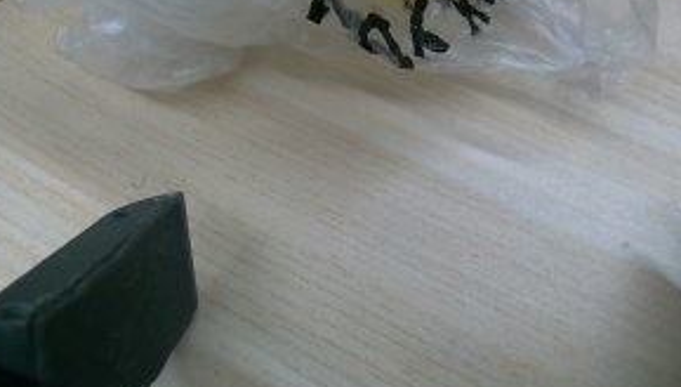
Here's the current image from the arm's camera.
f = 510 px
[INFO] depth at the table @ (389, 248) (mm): 102
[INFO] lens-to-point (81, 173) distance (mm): 116
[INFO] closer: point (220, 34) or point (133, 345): point (133, 345)
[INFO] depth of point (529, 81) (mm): 115
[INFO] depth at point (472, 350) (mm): 92
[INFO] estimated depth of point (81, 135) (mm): 121
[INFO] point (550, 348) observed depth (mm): 90
